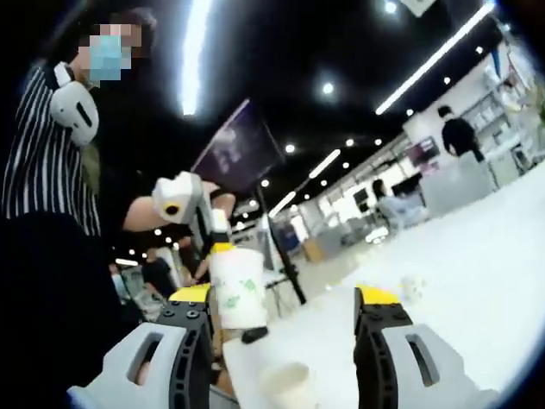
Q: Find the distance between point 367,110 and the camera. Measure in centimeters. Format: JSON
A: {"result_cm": 303.3}
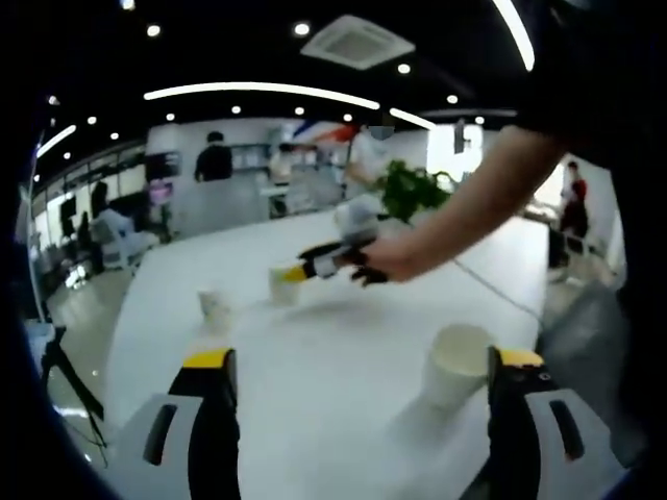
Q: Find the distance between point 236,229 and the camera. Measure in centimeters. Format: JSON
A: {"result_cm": 98.5}
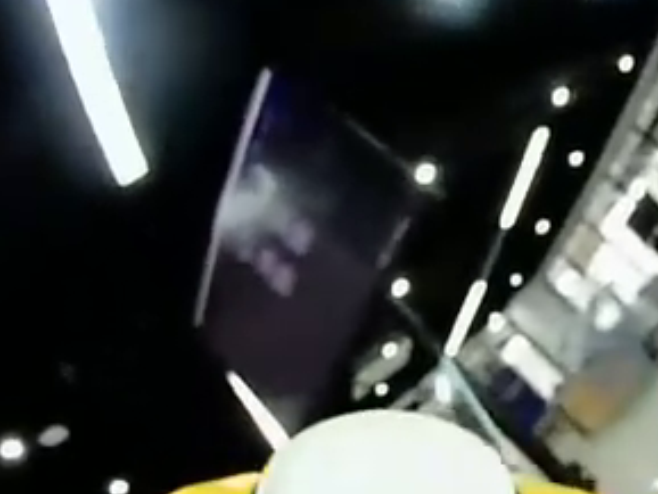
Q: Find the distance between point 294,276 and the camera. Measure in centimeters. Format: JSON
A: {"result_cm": 76.2}
